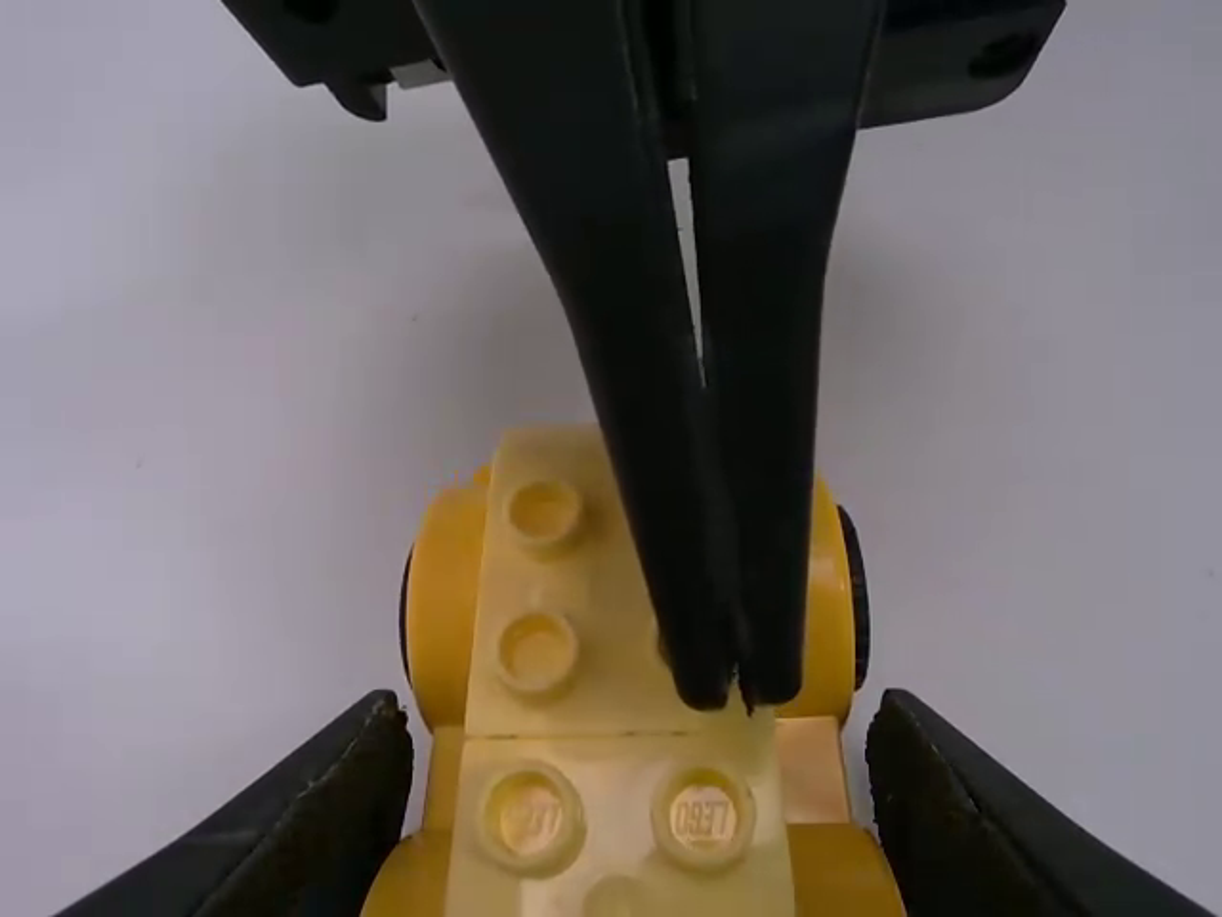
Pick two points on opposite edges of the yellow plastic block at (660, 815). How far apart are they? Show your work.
Actual span ≈ 3.1 cm
Endpoints: (457, 815), (779, 815)
Span in the image = 779 − 457 = 322 px
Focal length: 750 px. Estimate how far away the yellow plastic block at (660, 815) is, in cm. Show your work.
Depth = focal length × actual span / span in the image = 750 × 3.1 / 322 = 7.2 cm
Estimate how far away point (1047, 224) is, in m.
0.160
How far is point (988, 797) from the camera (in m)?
0.066
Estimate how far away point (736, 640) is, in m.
0.070
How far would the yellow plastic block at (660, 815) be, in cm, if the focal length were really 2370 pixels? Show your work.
Depth = focal length × actual span / span in the image = 2370 × 3.1 / 322 = 22.8 cm
